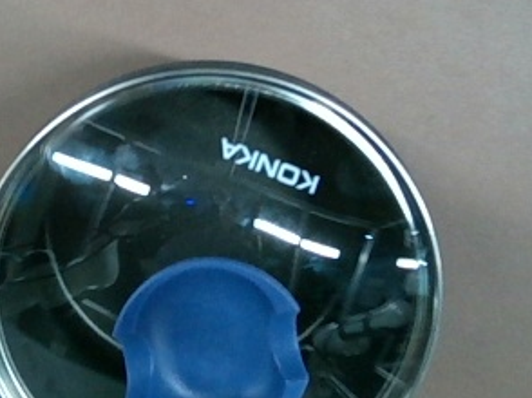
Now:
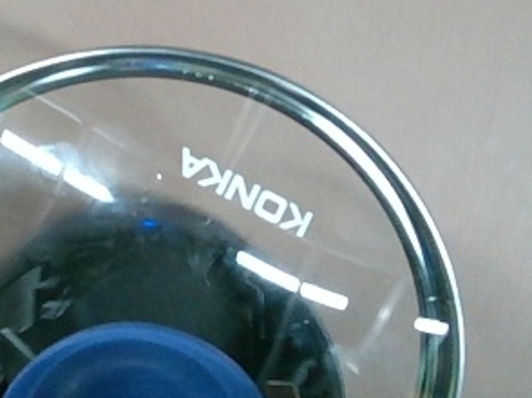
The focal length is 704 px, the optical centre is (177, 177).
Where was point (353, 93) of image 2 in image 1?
out of view
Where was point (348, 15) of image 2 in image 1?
out of view
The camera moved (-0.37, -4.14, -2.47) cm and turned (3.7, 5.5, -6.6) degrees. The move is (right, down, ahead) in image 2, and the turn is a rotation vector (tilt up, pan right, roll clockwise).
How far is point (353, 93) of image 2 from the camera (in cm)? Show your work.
Match in image 1: out of view, so can't triangulate
Depth ≈ 35.0 cm
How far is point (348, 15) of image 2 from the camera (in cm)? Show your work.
Match in image 1: out of view, so can't triangulate
Depth ≈ 34.4 cm
